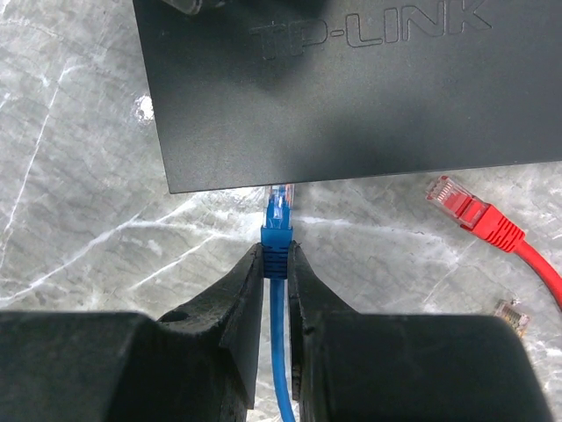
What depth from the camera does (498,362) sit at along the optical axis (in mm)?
31

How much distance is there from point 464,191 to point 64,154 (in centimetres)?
18.4

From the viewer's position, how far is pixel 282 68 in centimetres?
12.0

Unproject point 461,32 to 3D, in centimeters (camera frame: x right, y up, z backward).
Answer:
(5.8, 5.8, -11.3)

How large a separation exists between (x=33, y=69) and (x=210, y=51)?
3.79 inches

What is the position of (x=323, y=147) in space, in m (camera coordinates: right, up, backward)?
(0.013, 0.022, -0.126)

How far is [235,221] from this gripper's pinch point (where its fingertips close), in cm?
2.7

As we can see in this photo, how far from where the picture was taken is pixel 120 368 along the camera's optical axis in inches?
1.26

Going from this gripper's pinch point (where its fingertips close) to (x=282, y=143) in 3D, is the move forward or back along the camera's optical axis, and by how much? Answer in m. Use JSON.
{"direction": "back", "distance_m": 0.022}

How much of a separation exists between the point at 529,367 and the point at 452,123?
10.6 cm

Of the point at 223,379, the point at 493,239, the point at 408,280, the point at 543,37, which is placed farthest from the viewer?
the point at 408,280

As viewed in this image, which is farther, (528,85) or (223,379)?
(528,85)

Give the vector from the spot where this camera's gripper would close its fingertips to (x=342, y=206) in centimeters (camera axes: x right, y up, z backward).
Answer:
(3.0, 2.0, -0.5)

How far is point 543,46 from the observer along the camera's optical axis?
11.1 cm

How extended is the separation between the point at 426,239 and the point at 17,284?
217mm

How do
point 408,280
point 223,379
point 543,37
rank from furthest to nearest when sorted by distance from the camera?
point 408,280, point 543,37, point 223,379

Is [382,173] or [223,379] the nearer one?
[223,379]

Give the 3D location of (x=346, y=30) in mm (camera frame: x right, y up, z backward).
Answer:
(20, 60, -116)

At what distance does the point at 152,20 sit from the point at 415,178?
4.65 inches

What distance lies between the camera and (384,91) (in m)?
0.12

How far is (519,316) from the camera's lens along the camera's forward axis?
14.7 centimetres

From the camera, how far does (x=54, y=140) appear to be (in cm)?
16.4

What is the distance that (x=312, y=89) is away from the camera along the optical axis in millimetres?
121

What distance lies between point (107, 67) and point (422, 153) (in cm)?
13.8

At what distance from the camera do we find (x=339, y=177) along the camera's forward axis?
0.421 feet

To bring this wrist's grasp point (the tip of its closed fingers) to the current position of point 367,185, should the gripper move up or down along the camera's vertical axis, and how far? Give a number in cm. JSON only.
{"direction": "up", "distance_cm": 2.8}

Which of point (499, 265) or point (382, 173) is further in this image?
point (499, 265)
